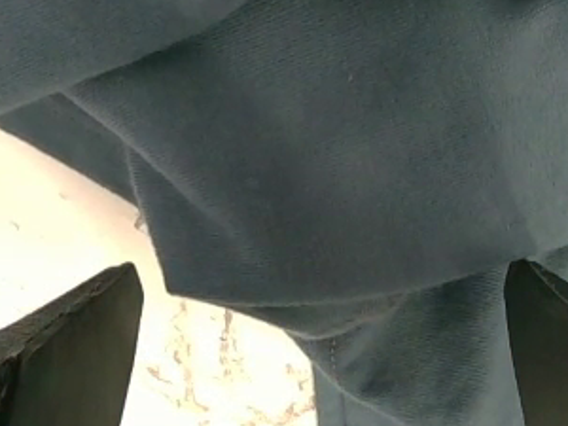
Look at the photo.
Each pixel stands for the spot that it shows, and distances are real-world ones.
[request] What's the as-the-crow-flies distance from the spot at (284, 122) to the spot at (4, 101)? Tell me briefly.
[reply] It comes to 4.6 centimeters.
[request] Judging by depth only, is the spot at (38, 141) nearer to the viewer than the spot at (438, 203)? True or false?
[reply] False.
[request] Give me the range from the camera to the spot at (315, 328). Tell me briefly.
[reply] Somewhere near 14.1 centimeters.
